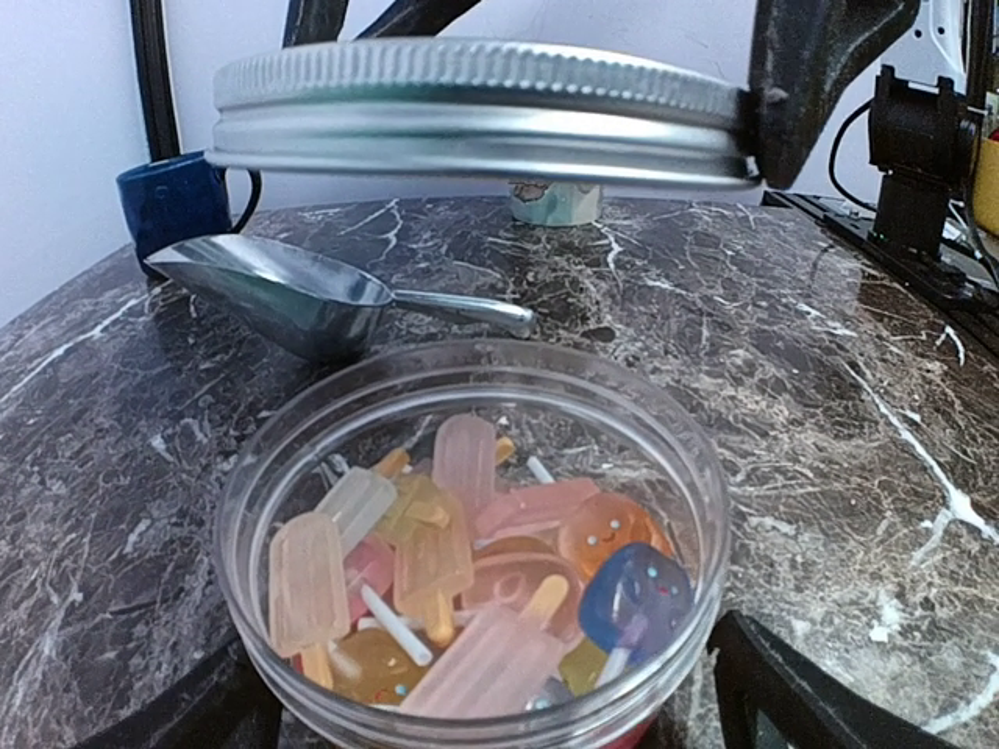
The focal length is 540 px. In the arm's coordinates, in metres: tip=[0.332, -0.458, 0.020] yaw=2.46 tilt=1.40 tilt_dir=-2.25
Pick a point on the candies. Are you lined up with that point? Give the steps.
Candies: pixel (470, 546)
Spot straight below the gripper: (500, 660)
Error right in the picture ≈ -0.005 m
Error up in the picture ≈ 0.014 m
Picture right, in the arm's axes = (cos(yaw), sin(yaw)) = (cos(2.46), sin(2.46)) = (-0.777, 0.630)
Picture up, in the arm's axes = (-sin(yaw), cos(yaw)) = (-0.630, -0.777)
Move = error right * picture right + error up * picture up = -0.005 * (-0.777, 0.630) + 0.014 * (-0.630, -0.777) = (-0.005, -0.014) m
Goal = tip + move = (0.332, -0.458) + (-0.005, -0.014) = (0.327, -0.472) m
Length of the move = sqrt((-0.005)^2 + (-0.014)^2) = 0.015 m
Lined up (within 0.02 m)? 0.015 < 0.02, so yes
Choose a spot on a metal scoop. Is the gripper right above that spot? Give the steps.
Metal scoop: pixel (289, 298)
Spot straight below the gripper: (500, 660)
Error right in the picture ≈ -0.081 m
Error up in the picture ≈ 0.140 m
Picture right, in the arm's axes = (cos(yaw), sin(yaw)) = (cos(2.46), sin(2.46)) = (-0.777, 0.630)
Picture up, in the arm's axes = (-sin(yaw), cos(yaw)) = (-0.630, -0.777)
Move = error right * picture right + error up * picture up = -0.081 * (-0.777, 0.630) + 0.140 * (-0.630, -0.777) = (-0.025, -0.160) m
Goal = tip + move = (0.332, -0.458) + (-0.025, -0.160) = (0.307, -0.618) m
Length of the move = sqrt((-0.025)^2 + (-0.160)^2) = 0.162 m
Lined up (within 0.02 m)? 0.162 >= 0.02, so no
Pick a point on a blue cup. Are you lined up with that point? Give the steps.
Blue cup: pixel (174, 205)
Spot straight below the gripper: (500, 660)
Error right in the picture ≈ -0.233 m
Error up in the picture ≈ 0.300 m
Picture right, in the arm's axes = (cos(yaw), sin(yaw)) = (cos(2.46), sin(2.46)) = (-0.777, 0.630)
Picture up, in the arm's axes = (-sin(yaw), cos(yaw)) = (-0.630, -0.777)
Move = error right * picture right + error up * picture up = -0.233 * (-0.777, 0.630) + 0.300 * (-0.630, -0.777) = (-0.008, -0.380) m
Goal = tip + move = (0.332, -0.458) + (-0.008, -0.380) = (0.324, -0.838) m
Length of the move = sqrt((-0.008)^2 + (-0.380)^2) = 0.380 m
Lined up (within 0.02 m)? 0.380 >= 0.02, so no
